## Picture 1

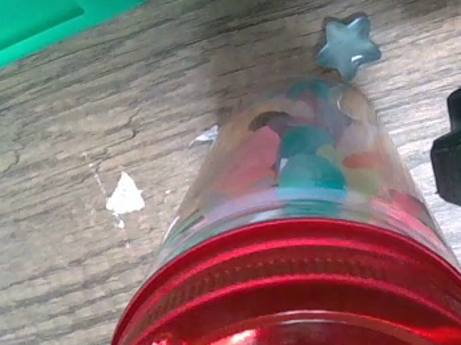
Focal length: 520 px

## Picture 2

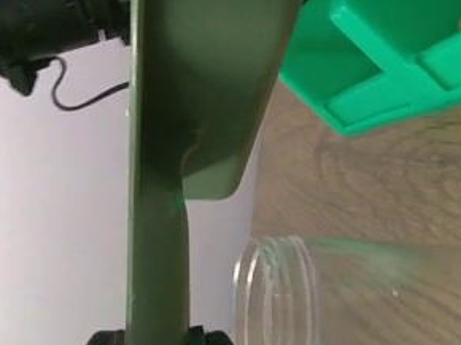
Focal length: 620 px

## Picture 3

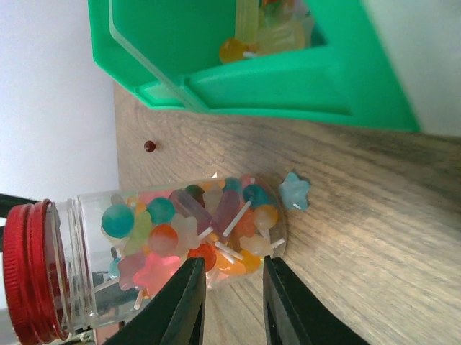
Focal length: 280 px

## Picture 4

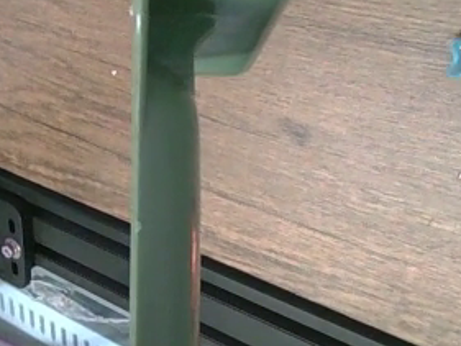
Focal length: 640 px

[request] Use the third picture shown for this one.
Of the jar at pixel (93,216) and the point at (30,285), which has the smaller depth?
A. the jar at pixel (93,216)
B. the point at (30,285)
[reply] B. the point at (30,285)
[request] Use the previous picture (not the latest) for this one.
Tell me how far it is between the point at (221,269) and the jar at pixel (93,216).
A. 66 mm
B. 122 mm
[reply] A. 66 mm
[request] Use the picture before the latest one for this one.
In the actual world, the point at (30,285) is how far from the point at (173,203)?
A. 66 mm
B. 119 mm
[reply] A. 66 mm
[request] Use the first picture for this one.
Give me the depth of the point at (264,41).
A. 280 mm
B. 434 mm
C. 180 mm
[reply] C. 180 mm
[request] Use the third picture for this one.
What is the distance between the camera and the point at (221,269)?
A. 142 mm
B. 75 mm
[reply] A. 142 mm
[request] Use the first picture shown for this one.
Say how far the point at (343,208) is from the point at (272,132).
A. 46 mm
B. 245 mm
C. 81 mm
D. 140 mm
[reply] A. 46 mm
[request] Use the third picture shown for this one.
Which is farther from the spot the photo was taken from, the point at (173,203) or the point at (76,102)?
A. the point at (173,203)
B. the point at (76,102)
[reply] B. the point at (76,102)
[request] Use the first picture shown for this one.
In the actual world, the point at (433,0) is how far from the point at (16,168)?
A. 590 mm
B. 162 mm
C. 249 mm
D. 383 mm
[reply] B. 162 mm
